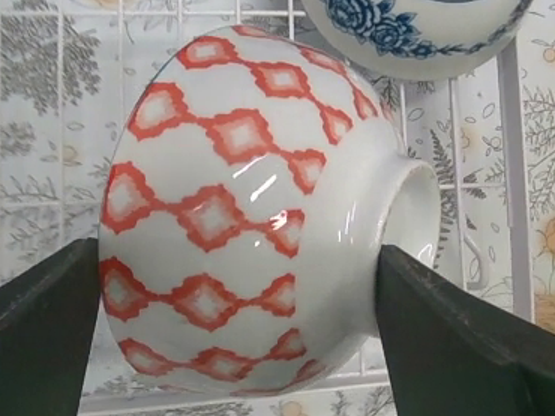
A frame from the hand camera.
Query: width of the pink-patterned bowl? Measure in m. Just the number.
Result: 0.079
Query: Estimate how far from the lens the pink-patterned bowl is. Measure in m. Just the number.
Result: 0.135
